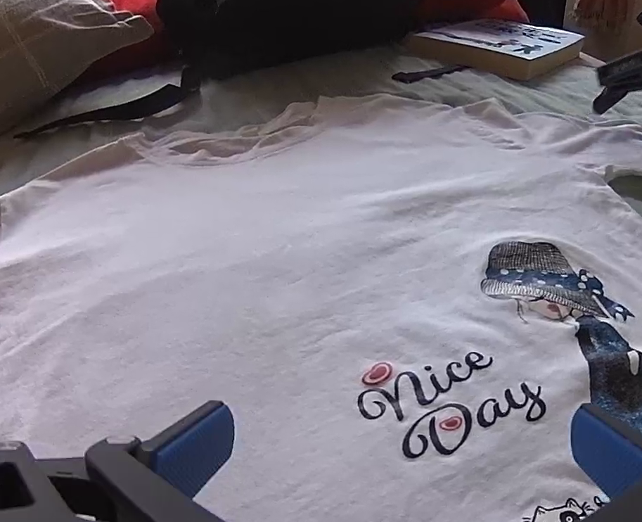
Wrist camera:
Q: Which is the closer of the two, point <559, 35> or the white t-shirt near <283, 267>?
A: the white t-shirt near <283, 267>
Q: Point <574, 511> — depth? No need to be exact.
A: about 16 cm
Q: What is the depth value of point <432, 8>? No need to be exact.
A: about 81 cm
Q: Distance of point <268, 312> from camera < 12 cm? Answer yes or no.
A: no
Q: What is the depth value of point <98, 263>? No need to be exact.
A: about 30 cm
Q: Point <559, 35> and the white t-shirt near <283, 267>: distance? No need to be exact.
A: about 70 cm
